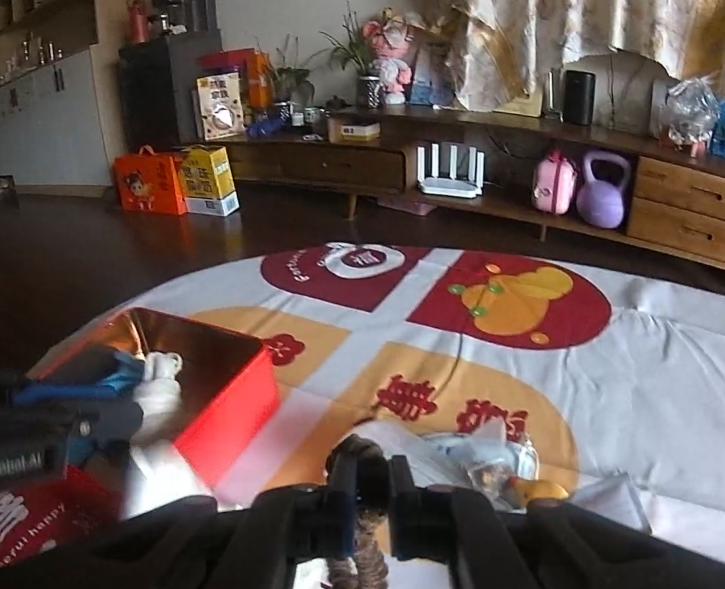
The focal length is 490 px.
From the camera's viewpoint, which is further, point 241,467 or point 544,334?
point 544,334

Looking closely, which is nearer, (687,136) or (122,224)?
(687,136)

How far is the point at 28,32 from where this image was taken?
2865 millimetres

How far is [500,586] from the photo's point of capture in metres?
0.06

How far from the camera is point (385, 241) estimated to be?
187.9cm

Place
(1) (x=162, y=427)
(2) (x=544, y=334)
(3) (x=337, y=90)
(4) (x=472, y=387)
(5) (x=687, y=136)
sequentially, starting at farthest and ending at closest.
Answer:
1. (3) (x=337, y=90)
2. (5) (x=687, y=136)
3. (2) (x=544, y=334)
4. (4) (x=472, y=387)
5. (1) (x=162, y=427)

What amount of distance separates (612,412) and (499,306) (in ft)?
0.64

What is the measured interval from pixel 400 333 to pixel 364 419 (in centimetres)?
13.6

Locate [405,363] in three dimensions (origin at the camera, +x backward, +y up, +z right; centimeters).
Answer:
(-46.8, -6.6, 4.1)

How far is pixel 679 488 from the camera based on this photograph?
0.31m

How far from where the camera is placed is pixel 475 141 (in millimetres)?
1897

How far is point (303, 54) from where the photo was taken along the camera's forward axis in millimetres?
2164

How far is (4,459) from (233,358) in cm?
31.1

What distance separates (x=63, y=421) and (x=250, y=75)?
2.42 m

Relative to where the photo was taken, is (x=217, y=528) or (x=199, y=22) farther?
(x=199, y=22)

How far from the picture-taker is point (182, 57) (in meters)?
2.14

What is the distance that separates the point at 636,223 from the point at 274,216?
1.50m

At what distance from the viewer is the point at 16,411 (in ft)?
0.45

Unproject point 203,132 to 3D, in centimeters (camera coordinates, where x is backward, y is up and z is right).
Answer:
(-222.9, 79.9, -76.8)

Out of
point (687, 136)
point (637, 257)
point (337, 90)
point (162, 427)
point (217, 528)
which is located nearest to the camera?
point (217, 528)

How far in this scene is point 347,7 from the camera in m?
1.94

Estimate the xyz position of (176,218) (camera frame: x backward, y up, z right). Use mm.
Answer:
(-2317, 394, -921)

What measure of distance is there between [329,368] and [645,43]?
1.66 meters
